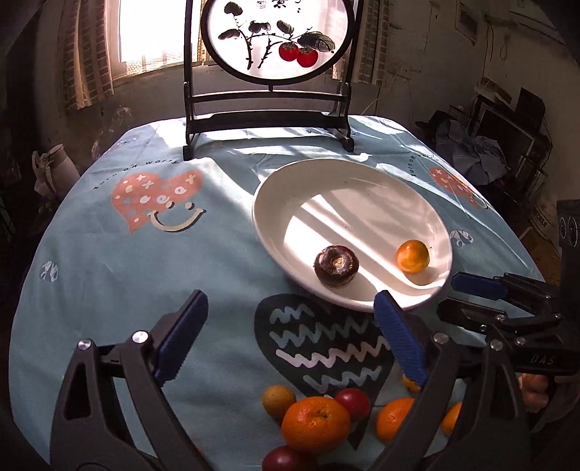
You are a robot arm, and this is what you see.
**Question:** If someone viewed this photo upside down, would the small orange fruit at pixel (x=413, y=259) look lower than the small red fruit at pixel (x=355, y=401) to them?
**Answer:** yes

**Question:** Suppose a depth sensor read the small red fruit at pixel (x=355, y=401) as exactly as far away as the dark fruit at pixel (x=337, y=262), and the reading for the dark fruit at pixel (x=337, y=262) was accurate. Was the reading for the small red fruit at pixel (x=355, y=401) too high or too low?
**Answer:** too high

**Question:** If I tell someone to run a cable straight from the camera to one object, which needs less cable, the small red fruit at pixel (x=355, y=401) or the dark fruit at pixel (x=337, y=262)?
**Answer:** the small red fruit

